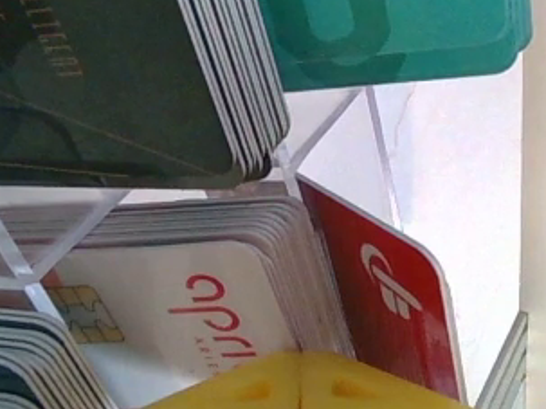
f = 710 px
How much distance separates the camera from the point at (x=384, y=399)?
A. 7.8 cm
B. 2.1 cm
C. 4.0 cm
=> A.
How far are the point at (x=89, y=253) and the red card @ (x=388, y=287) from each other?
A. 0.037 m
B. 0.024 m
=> A.
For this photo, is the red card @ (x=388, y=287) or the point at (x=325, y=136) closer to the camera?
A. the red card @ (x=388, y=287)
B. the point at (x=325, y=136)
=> A.
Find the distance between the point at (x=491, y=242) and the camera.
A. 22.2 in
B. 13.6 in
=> A.
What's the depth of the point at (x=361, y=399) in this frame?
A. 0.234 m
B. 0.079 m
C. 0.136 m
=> B.
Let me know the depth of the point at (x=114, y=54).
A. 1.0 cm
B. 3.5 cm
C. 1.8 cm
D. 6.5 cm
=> D.
